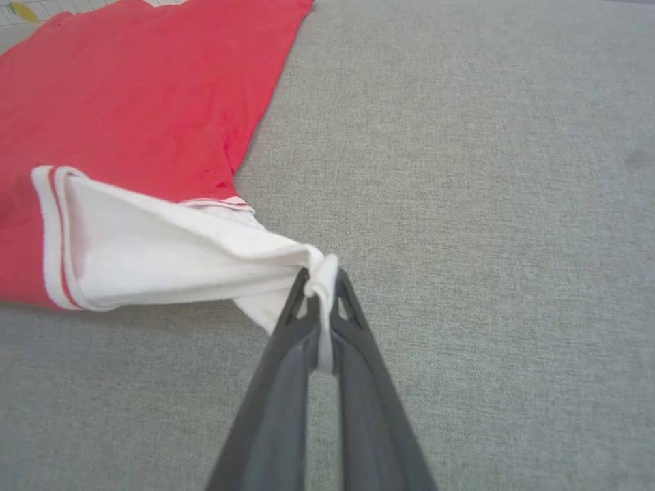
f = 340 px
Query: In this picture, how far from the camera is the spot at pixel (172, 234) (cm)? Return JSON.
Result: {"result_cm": 11.1}
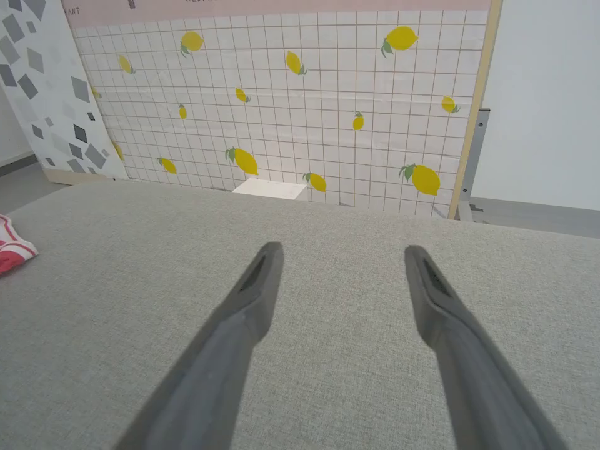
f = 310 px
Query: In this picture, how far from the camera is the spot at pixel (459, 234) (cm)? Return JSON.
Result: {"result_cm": 36.7}
